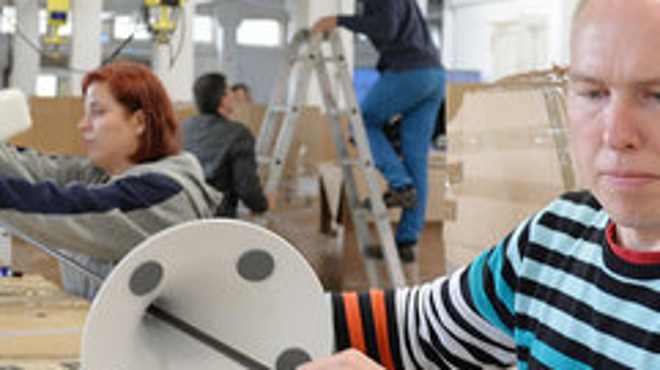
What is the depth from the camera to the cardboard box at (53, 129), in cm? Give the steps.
Edges: (13, 141), (83, 141)
Actual size parallel to the image plane ≈ 32.3 cm
Size in pixels = 83 - 13 = 70 px
Focal length ≈ 1230 px
Distance from the camera = focal length * actual size / size in pixels = 1230 * 32.3 / 70 = 567.6 cm
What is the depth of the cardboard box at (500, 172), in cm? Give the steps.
Edges: (465, 91), (465, 264)
Actual size parallel to the image plane ≈ 34.7 cm
Size in pixels = 264 - 91 = 173 px
Distance from the camera = focal length * actual size / size in pixels = 1230 * 34.7 / 173 = 246.7 cm
